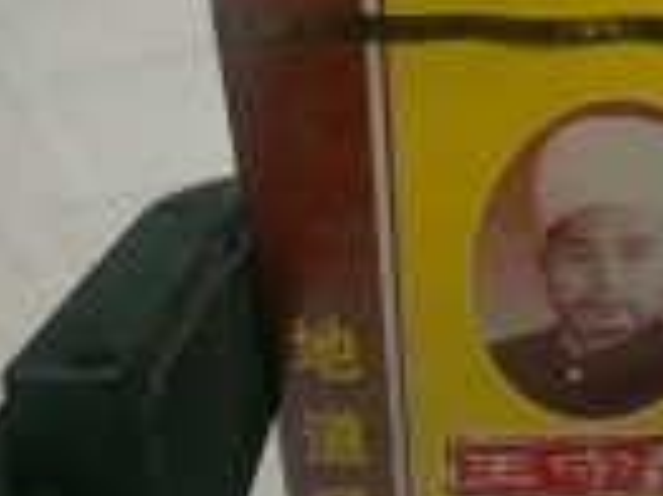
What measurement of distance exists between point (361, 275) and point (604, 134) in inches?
0.83

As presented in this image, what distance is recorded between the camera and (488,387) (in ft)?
0.289

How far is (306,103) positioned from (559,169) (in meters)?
0.018

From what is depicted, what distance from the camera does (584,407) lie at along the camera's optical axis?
8.8 cm

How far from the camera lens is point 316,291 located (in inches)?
3.31

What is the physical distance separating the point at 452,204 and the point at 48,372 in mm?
29

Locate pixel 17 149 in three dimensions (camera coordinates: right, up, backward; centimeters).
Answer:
(-4.8, 1.6, -17.9)

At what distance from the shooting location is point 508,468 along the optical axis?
9.3 centimetres

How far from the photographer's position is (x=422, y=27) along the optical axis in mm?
71

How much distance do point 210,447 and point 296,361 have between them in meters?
0.012

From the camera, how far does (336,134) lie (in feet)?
0.249

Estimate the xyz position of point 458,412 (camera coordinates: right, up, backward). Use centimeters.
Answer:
(1.1, -1.3, -9.0)

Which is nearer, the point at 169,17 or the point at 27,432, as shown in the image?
the point at 27,432

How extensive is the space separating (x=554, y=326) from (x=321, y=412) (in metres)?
0.021

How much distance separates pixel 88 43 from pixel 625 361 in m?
0.163

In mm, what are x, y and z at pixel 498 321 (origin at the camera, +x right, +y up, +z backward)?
(13, -6, -84)

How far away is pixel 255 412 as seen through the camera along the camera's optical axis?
0.088m

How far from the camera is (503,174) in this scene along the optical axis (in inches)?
3.00

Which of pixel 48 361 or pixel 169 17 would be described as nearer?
pixel 48 361

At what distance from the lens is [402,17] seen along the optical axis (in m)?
0.070
